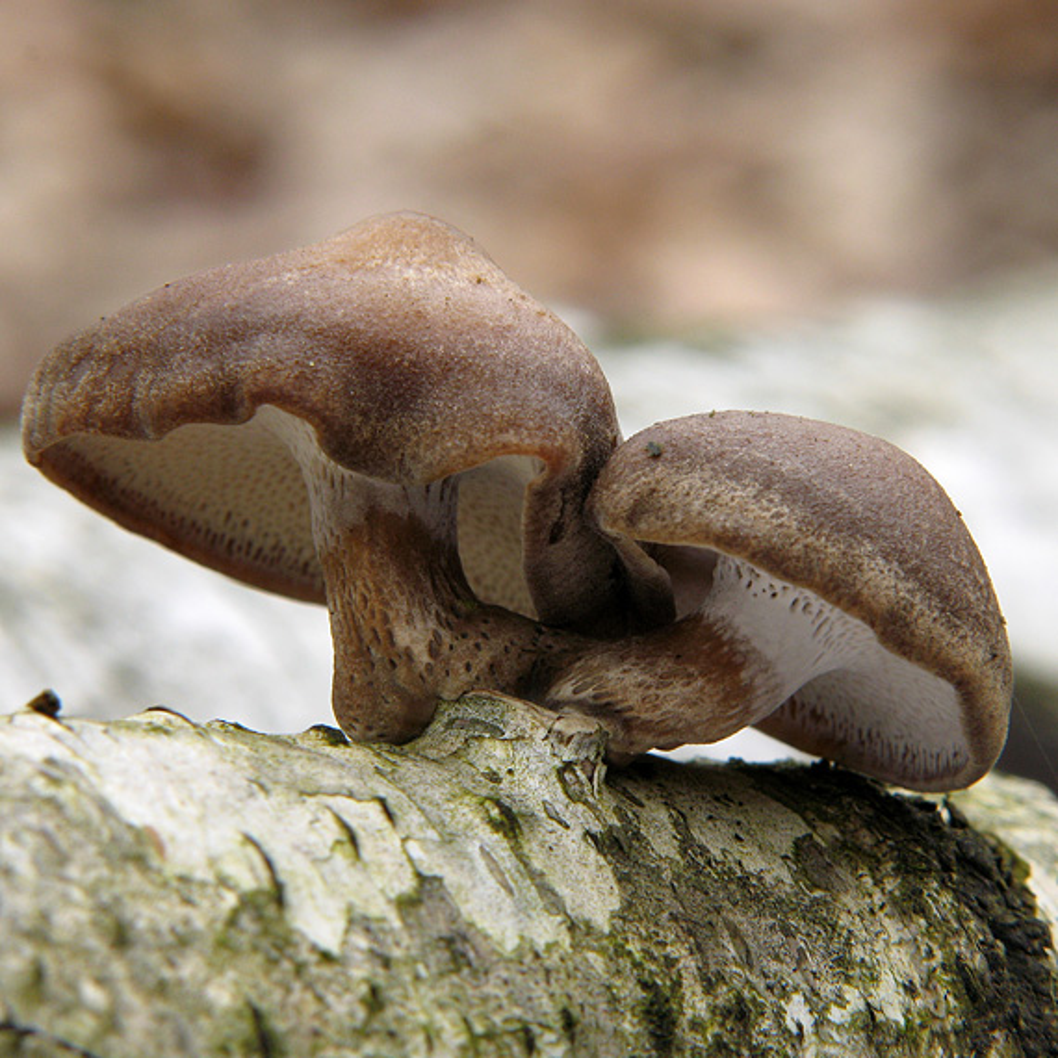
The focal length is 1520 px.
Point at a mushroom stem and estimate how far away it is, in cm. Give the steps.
Location: (407, 600)
Edges: (273, 411), (463, 693)
Span in the image = sqrt((463 - 273)**2 + (693 - 411)**2) = 340 px
True span ~ 2.0 cm
Distance from the camera = focal length * true span / span in the image = 1520 * 2.0 / 340 = 8.9 cm
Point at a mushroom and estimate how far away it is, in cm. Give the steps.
Location: (357, 453)
Edges: (78, 336), (669, 604)
Span in the image = sqrt((669 - 78)**2 + (604 - 336)**2) = 649 px
True span ~ 3.7 cm
Distance from the camera = focal length * true span / span in the image = 1520 * 3.7 / 649 = 8.7 cm
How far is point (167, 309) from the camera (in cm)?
8.4
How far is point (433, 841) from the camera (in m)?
0.075
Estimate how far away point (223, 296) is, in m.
0.083
